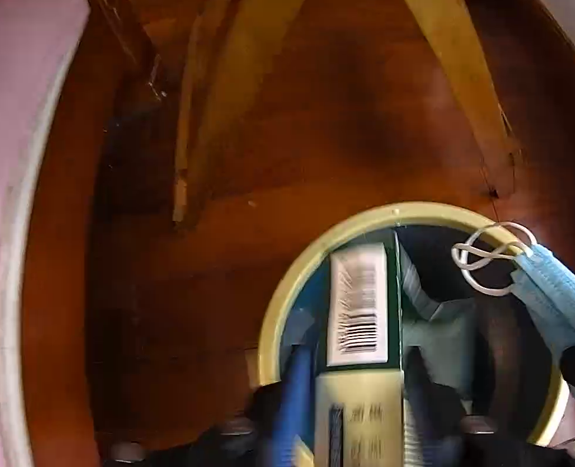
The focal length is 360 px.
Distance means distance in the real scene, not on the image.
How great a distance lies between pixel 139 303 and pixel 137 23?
0.525 m

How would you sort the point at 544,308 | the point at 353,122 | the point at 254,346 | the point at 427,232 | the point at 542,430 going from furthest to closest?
1. the point at 353,122
2. the point at 254,346
3. the point at 427,232
4. the point at 542,430
5. the point at 544,308

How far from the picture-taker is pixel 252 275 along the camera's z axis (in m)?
0.521

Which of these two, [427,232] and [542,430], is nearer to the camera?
[542,430]

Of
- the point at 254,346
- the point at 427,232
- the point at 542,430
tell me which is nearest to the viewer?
the point at 542,430

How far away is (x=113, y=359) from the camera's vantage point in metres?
0.508

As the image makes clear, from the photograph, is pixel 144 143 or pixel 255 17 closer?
pixel 255 17

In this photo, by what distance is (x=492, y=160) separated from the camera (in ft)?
1.246

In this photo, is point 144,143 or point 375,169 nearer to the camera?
point 375,169

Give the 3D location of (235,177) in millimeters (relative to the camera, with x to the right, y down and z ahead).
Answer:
(-86, -91, 579)

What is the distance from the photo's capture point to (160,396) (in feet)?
1.576

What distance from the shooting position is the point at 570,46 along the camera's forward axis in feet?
1.627

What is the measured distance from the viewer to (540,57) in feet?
1.961

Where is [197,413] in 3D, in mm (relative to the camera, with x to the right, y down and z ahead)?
(-141, 255, 465)

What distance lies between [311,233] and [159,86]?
46.3 centimetres

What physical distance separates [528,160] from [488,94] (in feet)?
1.137

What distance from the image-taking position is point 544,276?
141mm

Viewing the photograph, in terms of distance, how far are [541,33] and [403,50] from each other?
0.349m

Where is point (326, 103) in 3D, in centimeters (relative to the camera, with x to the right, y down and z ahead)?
(6.2, -23.3, 60.9)

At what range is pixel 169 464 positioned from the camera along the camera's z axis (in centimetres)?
7.0

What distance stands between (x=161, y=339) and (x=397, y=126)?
0.511m

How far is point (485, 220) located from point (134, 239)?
0.524 metres

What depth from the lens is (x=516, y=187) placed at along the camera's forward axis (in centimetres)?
50.4
